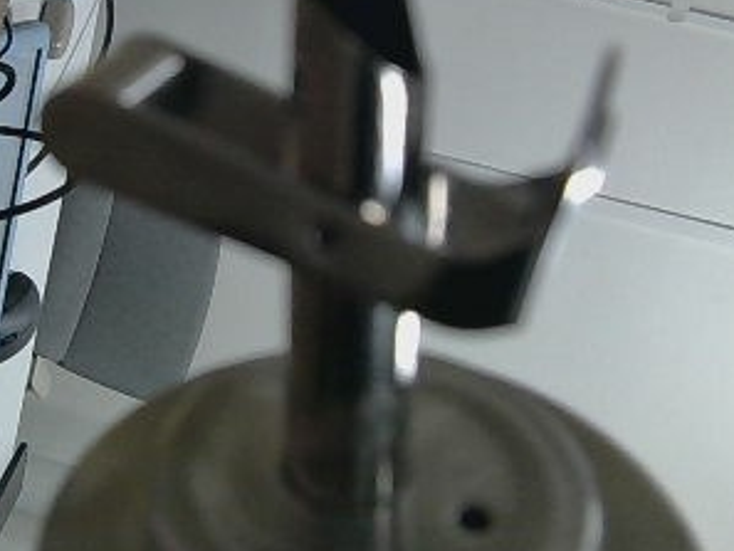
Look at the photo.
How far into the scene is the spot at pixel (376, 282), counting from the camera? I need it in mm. 164
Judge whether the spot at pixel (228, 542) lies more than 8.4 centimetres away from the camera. yep
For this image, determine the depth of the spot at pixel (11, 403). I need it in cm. 128.8
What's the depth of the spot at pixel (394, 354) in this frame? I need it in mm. 172
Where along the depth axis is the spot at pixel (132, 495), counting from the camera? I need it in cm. 19.1
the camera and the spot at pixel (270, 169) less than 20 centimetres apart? yep
